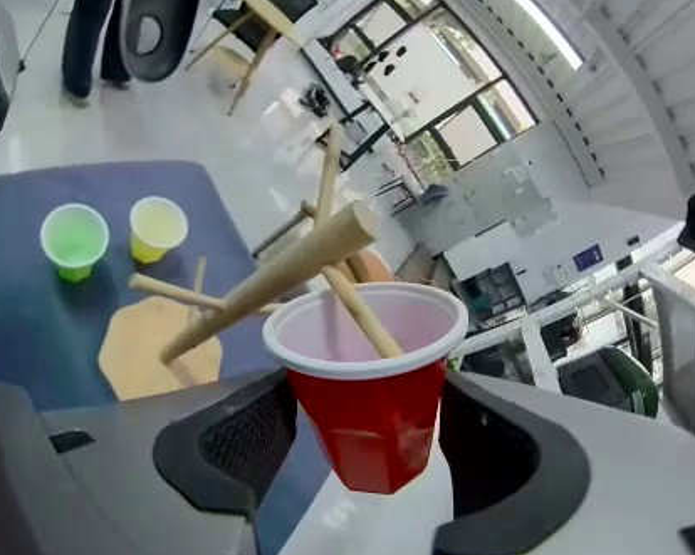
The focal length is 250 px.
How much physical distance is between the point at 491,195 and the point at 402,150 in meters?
1.50

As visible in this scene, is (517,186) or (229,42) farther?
(517,186)

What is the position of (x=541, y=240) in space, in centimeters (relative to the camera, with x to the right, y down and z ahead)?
(278.9, -48.2, 304.4)

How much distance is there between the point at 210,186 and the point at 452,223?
332.4cm

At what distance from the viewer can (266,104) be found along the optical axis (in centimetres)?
205.2

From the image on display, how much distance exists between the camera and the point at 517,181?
2700 millimetres

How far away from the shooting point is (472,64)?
2812 millimetres

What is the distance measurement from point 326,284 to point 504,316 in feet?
11.37

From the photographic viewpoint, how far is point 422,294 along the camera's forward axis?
9.9cm

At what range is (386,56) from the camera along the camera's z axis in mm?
3244

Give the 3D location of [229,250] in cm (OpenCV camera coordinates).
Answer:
(-21.2, -4.5, 43.3)

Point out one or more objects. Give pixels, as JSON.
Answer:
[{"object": "green cup", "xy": [74, 237]}]

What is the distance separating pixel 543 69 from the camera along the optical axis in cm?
216.6

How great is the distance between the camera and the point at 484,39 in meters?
2.52

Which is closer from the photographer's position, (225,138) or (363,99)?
(225,138)

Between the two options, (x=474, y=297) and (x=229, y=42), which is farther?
(x=474, y=297)

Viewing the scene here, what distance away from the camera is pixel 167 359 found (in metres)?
0.27

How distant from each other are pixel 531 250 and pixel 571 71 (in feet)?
8.04
